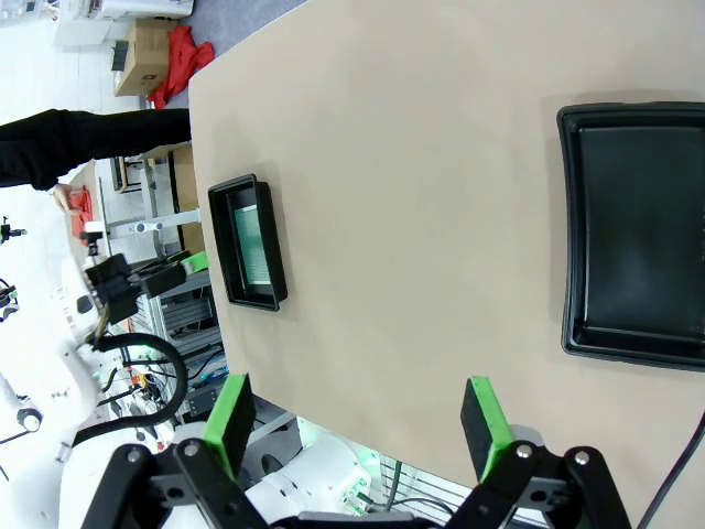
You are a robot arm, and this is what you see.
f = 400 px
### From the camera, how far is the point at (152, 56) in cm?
205.7 cm.

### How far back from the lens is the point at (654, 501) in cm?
25.4 cm.

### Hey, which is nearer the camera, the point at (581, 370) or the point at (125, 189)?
The point at (581, 370).

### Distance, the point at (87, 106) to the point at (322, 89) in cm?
300.4 cm.

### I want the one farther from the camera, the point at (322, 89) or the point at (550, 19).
The point at (322, 89).

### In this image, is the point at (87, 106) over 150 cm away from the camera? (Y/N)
Y.

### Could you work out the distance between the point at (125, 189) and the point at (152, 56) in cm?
102.1 cm.

